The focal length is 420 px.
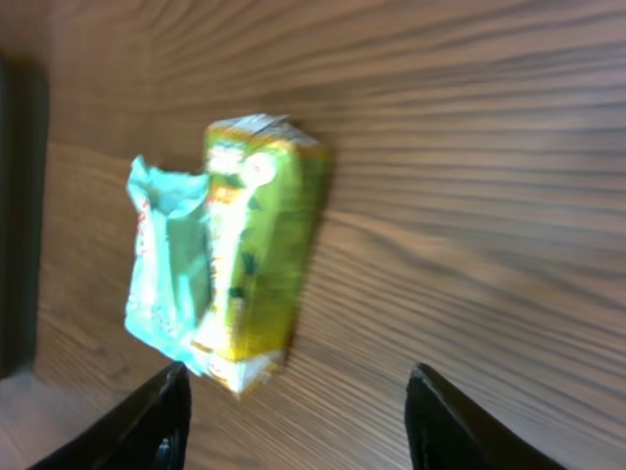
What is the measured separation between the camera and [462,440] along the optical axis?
65 millimetres

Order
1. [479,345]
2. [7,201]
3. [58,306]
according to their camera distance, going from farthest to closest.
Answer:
[58,306]
[7,201]
[479,345]

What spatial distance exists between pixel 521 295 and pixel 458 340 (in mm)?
33

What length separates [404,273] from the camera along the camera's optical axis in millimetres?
200

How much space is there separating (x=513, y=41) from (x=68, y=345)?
1.384 feet

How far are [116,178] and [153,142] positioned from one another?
0.175ft

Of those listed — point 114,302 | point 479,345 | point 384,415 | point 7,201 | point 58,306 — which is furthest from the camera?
point 58,306

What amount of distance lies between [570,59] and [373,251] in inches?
4.34

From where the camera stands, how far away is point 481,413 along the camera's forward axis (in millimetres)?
72

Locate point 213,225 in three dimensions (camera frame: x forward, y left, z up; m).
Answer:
(0.203, 0.048, 0.005)

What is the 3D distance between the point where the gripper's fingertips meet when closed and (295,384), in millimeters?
154

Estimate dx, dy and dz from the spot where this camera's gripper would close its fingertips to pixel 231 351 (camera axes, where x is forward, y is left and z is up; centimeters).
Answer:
(10.9, 3.6, -2.2)

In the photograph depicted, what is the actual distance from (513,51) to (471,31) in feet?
0.065

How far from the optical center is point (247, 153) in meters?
0.190

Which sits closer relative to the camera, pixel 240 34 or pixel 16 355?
pixel 240 34

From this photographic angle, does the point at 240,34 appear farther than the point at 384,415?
Yes

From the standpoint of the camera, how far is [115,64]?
32.3 centimetres

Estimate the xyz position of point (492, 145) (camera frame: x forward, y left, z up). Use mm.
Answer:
(176, -73, 37)

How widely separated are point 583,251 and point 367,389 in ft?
0.381

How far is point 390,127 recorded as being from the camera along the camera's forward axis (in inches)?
7.88

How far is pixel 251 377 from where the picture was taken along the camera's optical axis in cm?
21.4

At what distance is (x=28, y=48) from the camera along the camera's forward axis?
404mm

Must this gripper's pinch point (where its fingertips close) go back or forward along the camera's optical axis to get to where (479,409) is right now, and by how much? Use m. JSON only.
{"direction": "back", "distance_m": 0.022}

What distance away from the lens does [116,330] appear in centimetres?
34.0

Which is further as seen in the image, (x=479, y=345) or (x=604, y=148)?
(x=479, y=345)

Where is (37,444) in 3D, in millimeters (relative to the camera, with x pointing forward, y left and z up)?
(441, 298, -226)

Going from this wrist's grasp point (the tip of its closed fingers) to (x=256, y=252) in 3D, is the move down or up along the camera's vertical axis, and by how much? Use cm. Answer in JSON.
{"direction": "up", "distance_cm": 2.6}
